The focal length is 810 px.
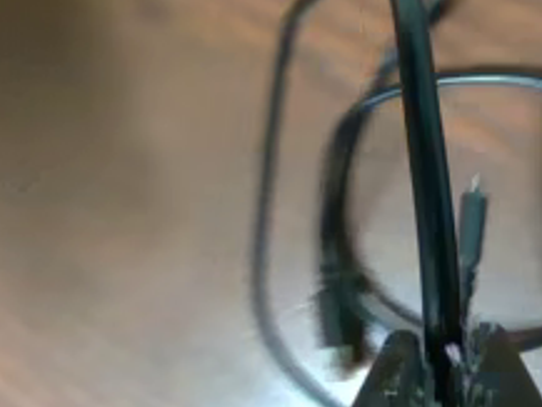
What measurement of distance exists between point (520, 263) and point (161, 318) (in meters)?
0.151

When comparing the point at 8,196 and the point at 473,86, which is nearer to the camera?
the point at 473,86

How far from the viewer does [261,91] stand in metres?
0.334

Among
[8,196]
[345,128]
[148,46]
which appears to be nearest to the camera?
[345,128]

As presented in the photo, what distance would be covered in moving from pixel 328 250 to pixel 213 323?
58 millimetres

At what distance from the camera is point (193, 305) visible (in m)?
0.346

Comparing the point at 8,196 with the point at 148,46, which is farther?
the point at 8,196

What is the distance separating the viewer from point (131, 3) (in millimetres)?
366

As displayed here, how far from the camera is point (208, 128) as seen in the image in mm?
345

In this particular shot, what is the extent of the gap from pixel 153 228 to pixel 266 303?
0.060 m

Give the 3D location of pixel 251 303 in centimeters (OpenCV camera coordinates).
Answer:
(-0.6, 3.9, 33.3)

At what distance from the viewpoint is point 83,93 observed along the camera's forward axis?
0.376 meters

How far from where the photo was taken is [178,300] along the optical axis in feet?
1.146

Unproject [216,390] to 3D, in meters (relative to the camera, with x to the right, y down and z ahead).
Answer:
(-0.019, 0.073, 0.339)

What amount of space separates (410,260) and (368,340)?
0.112 ft

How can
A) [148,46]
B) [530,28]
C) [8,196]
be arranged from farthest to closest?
[8,196], [148,46], [530,28]

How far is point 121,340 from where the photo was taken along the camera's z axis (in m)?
0.362

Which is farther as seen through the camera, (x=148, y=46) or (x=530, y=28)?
(x=148, y=46)

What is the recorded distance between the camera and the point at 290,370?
0.324 metres

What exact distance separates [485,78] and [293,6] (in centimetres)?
8.7

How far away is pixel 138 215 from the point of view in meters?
0.360

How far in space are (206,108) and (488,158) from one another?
0.400 ft

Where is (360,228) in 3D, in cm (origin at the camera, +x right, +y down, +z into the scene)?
(3.5, 0.9, 31.2)
